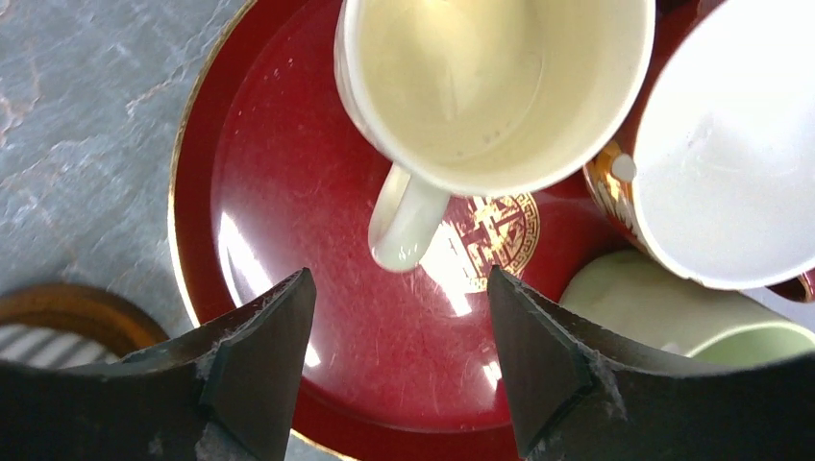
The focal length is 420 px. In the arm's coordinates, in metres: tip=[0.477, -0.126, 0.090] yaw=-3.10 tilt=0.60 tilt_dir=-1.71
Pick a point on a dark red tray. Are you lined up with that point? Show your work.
Dark red tray: pixel (279, 168)
Going straight down, the gripper lands at: (399, 273)
Gap right in the picture ≈ -0.052 m
Gap up in the picture ≈ 0.030 m
Picture right, in the arm's axes = (cos(yaw), sin(yaw)) = (cos(-3.10), sin(-3.10)) = (-0.999, -0.042)
Picture up, in the arm's axes = (-sin(yaw), cos(yaw)) = (0.042, -0.999)
Move = gap right * picture right + gap up * picture up = -0.052 * (-0.999, -0.042) + 0.030 * (0.042, -0.999) = (0.053, -0.028) m
Goal = tip + move = (0.477, -0.126) + (0.053, -0.028) = (0.530, -0.154) m
Length of the move = sqrt(0.053^2 + (-0.028)^2) = 0.060 m
Lined up (within 0.02 m)? 0.060 >= 0.02, so no
